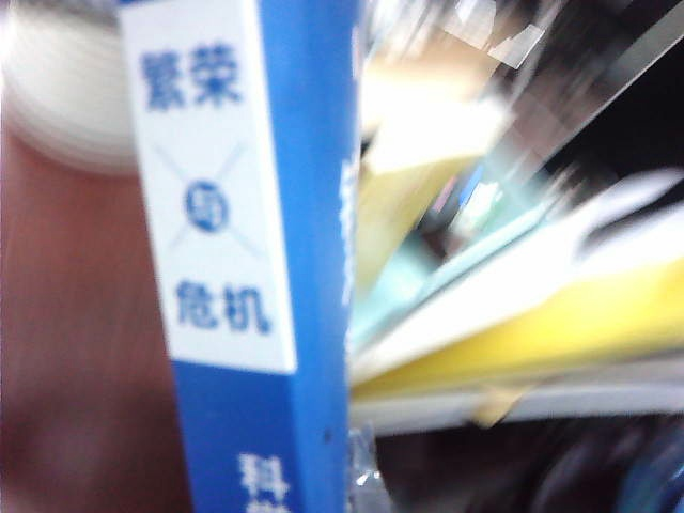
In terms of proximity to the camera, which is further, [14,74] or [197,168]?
[14,74]

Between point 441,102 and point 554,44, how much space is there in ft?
2.709

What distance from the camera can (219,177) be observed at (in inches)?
2.37

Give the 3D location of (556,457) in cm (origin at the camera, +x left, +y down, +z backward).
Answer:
(-11.8, 11.5, -27.7)

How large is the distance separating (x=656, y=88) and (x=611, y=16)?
0.635 metres

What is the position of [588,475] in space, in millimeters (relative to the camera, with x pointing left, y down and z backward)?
(-132, 121, -268)

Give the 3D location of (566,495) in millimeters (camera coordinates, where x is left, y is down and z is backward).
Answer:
(-123, 135, -275)

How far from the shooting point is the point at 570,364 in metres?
0.221

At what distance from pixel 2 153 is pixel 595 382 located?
1.564ft

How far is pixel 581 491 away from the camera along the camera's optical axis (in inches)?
10.65

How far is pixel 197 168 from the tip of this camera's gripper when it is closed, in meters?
0.060

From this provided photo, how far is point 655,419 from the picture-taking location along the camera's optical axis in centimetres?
24.6

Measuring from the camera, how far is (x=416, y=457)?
310 millimetres

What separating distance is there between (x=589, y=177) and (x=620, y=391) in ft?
1.350

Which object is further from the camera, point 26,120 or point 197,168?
point 26,120

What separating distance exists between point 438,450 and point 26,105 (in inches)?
16.55

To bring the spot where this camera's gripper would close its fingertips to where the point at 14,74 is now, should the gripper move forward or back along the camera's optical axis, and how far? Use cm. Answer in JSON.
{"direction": "forward", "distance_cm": 29.6}

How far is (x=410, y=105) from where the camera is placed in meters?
0.327

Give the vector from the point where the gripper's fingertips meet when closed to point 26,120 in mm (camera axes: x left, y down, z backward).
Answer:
(264, -152, -318)

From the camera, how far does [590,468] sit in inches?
10.52

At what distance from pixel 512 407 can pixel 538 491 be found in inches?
3.29

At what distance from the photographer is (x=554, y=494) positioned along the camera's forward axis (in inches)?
10.98

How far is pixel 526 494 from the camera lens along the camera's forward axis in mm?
288
